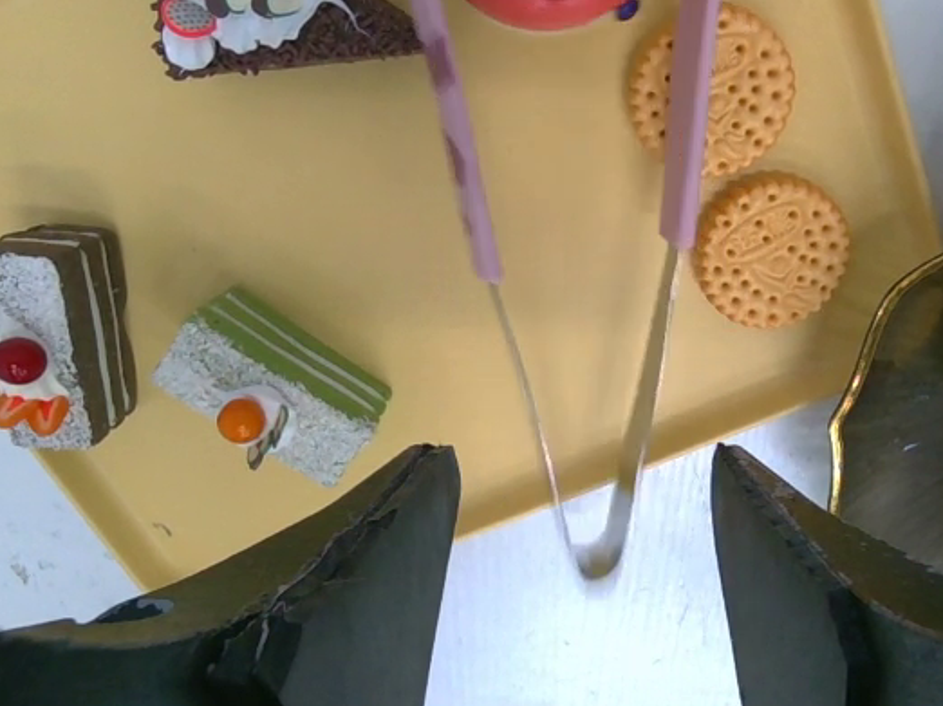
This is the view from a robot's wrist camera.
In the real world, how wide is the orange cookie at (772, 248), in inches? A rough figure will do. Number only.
2
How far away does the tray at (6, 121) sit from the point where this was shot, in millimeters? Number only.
240
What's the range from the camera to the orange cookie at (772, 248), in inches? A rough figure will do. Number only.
10
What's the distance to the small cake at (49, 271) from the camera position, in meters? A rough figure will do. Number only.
0.22
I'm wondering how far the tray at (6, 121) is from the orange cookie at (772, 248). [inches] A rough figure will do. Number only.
10
